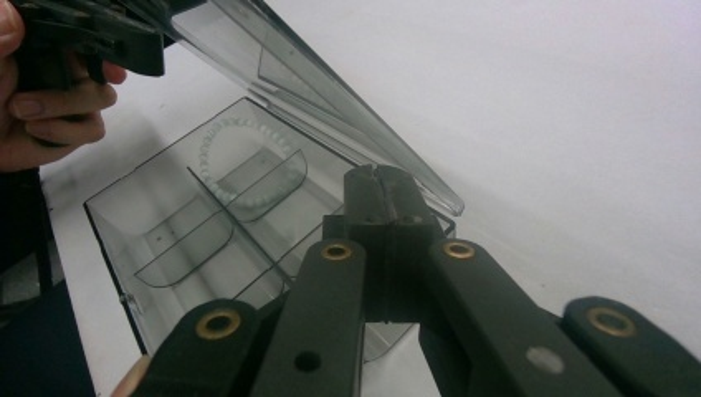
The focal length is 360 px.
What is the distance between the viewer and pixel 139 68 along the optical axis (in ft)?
0.646

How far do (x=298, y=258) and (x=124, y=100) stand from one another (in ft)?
1.105

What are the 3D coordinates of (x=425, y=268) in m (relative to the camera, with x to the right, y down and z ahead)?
(0.016, 0.014, 0.074)

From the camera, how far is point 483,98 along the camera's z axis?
0.835ft

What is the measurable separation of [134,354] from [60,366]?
0.148 meters

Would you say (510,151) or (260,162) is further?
(260,162)

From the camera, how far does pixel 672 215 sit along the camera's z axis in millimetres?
167

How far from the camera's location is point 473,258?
71 millimetres

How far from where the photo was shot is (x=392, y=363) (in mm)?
154

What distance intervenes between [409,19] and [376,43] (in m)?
0.051

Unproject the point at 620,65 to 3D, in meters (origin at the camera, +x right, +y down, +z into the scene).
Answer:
(0.183, -0.090, 0.241)

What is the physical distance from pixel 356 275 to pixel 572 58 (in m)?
0.275

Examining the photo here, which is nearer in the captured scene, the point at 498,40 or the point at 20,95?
the point at 20,95

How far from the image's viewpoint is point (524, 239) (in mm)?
178

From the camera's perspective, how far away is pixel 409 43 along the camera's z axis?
33.0 centimetres

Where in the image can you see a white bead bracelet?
(243, 162)

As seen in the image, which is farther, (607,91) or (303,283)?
(607,91)

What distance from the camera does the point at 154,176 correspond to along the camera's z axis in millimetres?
229
